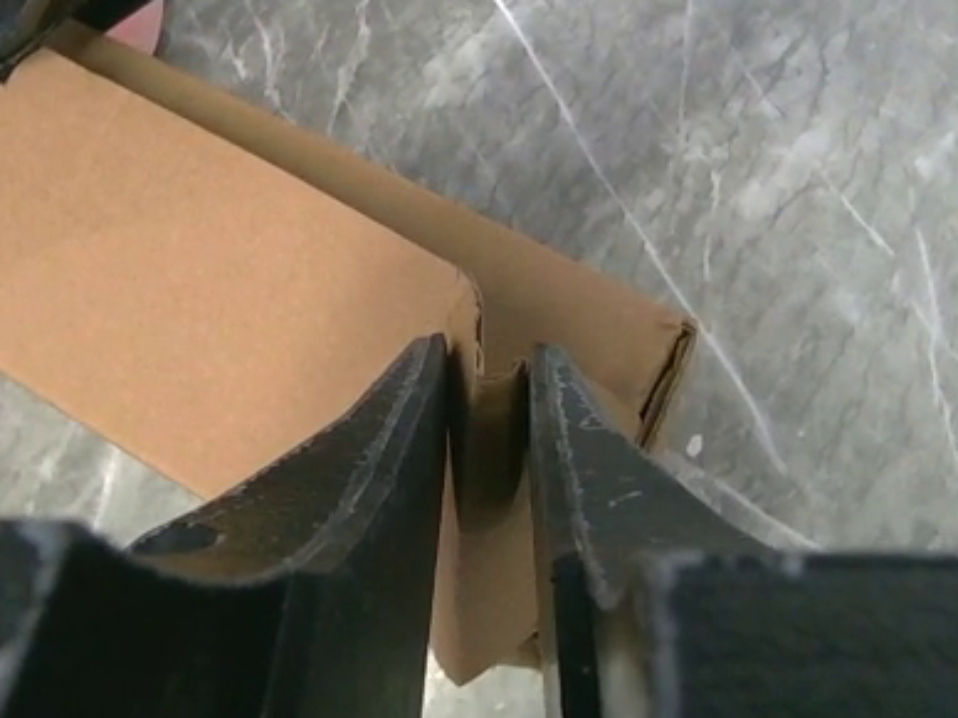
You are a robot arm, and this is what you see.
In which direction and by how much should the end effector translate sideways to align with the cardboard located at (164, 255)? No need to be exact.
3in to the left

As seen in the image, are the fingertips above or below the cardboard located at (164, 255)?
below

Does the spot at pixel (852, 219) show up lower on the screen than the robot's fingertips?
no

